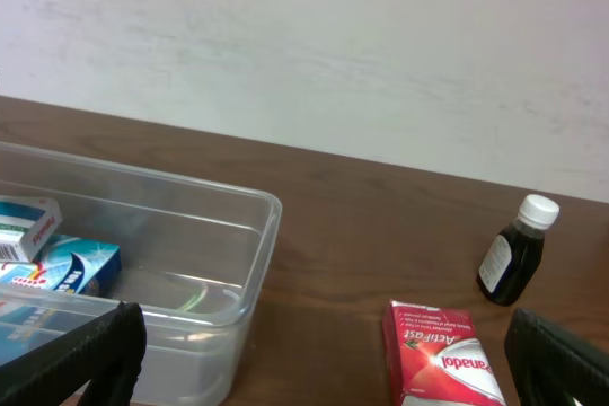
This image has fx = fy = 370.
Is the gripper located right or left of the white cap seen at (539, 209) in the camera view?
Left
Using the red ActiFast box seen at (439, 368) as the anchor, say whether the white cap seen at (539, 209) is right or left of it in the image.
Right
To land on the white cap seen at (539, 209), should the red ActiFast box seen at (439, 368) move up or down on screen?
Up
